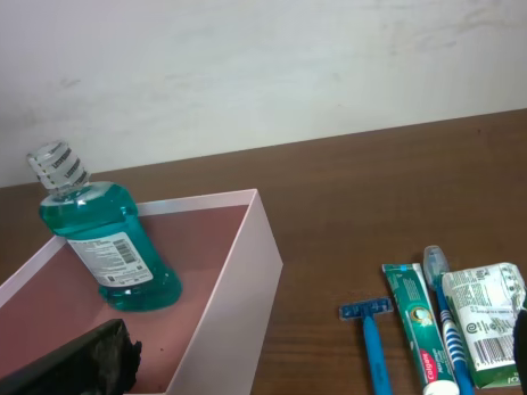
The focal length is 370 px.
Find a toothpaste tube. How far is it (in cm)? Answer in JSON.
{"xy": [441, 392], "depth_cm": 21.9}
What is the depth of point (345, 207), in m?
0.443
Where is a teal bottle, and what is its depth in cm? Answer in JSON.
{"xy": [89, 212], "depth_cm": 29.2}
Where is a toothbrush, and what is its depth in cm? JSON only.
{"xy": [436, 262], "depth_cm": 30.7}
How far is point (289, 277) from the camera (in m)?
0.363
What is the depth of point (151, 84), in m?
0.618
